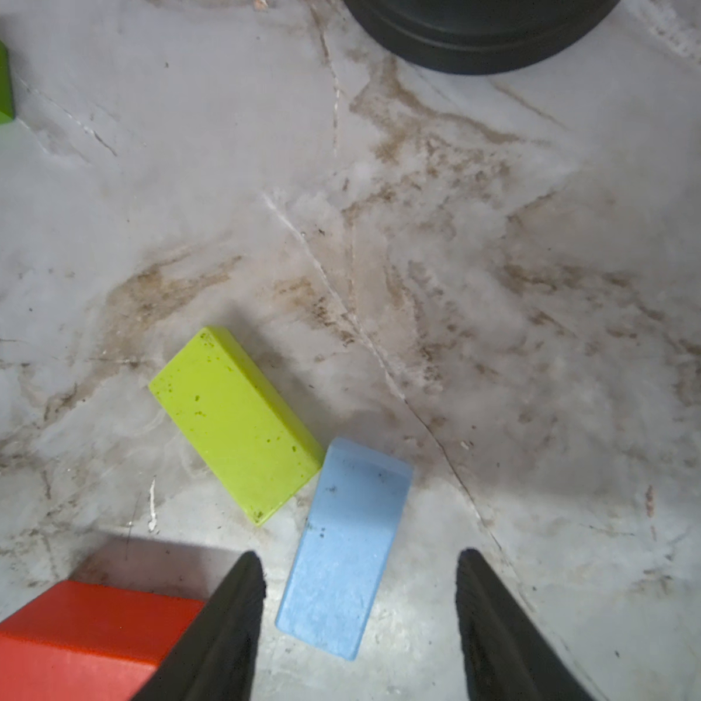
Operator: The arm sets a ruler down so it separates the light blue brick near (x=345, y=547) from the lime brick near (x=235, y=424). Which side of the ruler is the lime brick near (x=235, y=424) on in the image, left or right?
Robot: Left.
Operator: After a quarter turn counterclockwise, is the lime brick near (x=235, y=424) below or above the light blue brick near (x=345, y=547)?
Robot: Below.
